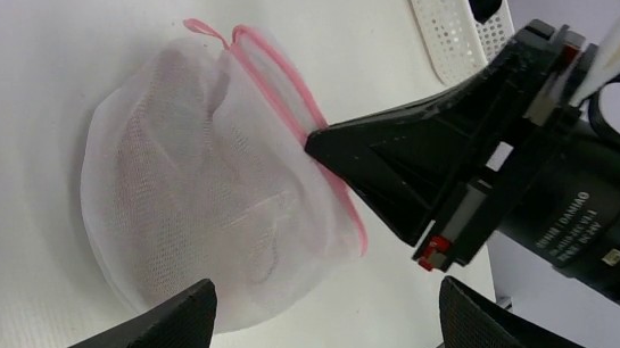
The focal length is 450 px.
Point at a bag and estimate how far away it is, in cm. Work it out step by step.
Pixel: (197, 216)
Opposite edges: (97, 261), (317, 108)
Size in the image = sqrt((317 - 97)**2 + (261 - 108)**2) = 268 px
Real size ~ 15.8 cm
Depth = focal length * real size / size in the image = 450 * 15.8 / 268 = 26.5 cm
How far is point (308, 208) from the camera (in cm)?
24.5
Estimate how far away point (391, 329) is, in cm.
51.7
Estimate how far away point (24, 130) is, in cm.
24.4
